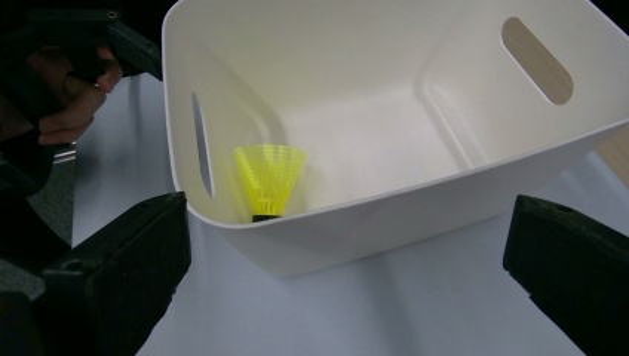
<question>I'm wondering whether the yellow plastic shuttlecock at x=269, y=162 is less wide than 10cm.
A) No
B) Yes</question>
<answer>B)</answer>
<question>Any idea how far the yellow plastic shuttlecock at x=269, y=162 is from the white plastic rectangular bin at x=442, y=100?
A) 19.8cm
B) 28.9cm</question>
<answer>A)</answer>
